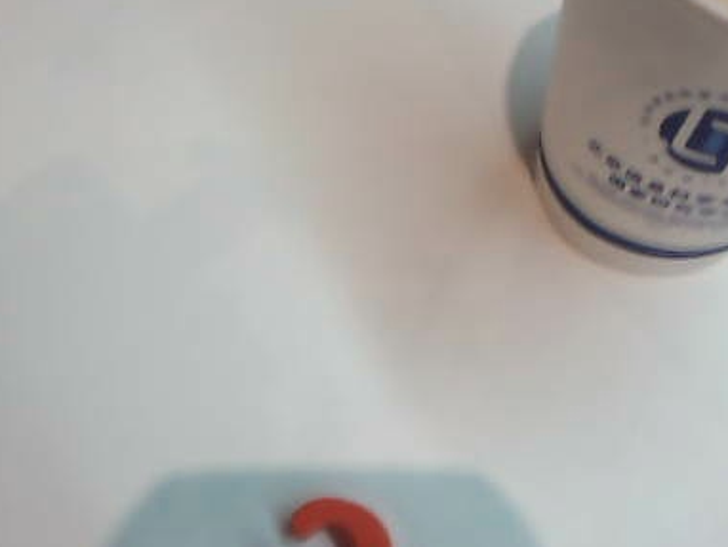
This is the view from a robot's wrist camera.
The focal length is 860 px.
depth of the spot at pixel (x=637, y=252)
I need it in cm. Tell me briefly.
The spot at pixel (x=637, y=252) is at a depth of 18.8 centimetres.

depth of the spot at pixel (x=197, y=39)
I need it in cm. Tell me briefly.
The spot at pixel (x=197, y=39) is at a depth of 22.4 centimetres.

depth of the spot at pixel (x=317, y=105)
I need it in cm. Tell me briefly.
The spot at pixel (x=317, y=105) is at a depth of 21.6 centimetres.

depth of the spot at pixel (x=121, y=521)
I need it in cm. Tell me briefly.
The spot at pixel (x=121, y=521) is at a depth of 16.9 centimetres.

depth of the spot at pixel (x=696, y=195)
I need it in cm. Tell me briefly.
The spot at pixel (x=696, y=195) is at a depth of 16.0 centimetres.

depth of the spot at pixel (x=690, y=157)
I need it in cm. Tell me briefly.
The spot at pixel (x=690, y=157) is at a depth of 15.0 centimetres.

